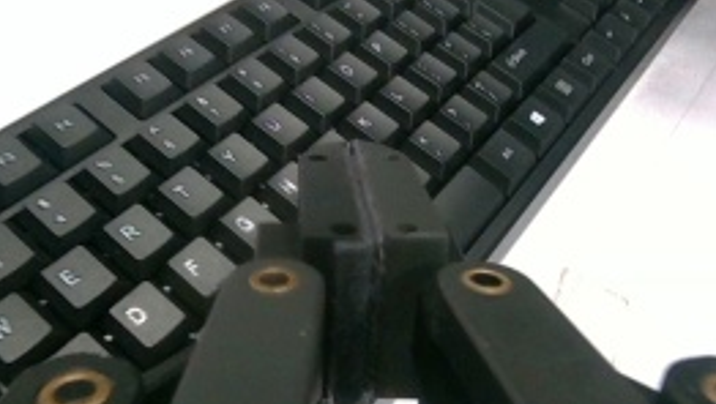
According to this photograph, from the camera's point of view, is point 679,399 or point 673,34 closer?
point 679,399

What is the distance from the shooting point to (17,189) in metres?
0.149

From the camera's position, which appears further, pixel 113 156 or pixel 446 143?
pixel 446 143

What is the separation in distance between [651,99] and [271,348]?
25.6 centimetres

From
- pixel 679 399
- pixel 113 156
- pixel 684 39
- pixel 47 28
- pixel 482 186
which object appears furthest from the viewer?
pixel 684 39

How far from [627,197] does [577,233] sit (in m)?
0.031

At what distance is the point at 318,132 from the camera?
19.0 centimetres

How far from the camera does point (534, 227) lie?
0.210m

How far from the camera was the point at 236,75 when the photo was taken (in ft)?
0.625

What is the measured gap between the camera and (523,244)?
0.205m

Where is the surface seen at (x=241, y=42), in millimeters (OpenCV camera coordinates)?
(-39, -53, 200)

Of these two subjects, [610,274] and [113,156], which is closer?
[113,156]

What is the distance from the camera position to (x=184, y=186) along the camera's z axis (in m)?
0.160

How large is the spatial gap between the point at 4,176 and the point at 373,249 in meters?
0.115

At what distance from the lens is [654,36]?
0.277m

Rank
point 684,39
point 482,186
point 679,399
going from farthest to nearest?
point 684,39 > point 482,186 > point 679,399

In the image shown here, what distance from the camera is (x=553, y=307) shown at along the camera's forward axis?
0.076m

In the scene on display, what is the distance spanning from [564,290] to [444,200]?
0.052m

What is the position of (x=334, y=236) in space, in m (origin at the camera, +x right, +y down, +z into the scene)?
(-0.003, 0.005, 0.085)

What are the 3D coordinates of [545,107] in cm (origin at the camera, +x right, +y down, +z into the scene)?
(6.6, -3.3, 22.0)

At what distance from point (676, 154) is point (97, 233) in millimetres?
224

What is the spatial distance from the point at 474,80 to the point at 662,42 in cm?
13.6

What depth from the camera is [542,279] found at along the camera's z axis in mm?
197
